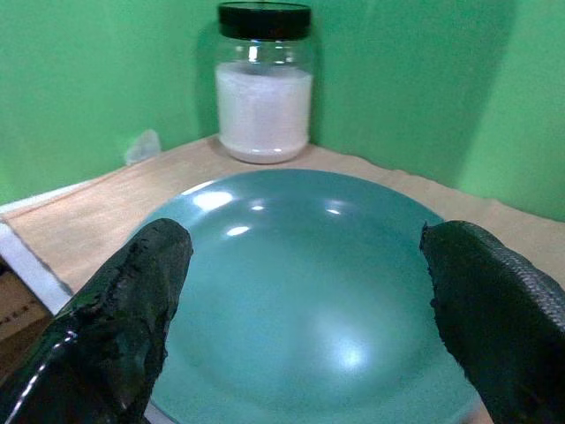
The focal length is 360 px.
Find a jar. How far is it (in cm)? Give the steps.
Location: (263, 57)
Edges: (216, 81), (312, 84)
Size in the image = sqrt((312 - 216)^2 + (84 - 81)^2) = 96 px
Real size ≈ 10.3 cm
Depth = focal length * real size / size in the image = 360 * 10.3 / 96 = 38.6 cm
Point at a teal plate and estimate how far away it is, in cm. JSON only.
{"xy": [303, 324], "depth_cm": 20.8}
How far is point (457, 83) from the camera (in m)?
0.32
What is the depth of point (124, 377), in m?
0.06
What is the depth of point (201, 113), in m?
0.43
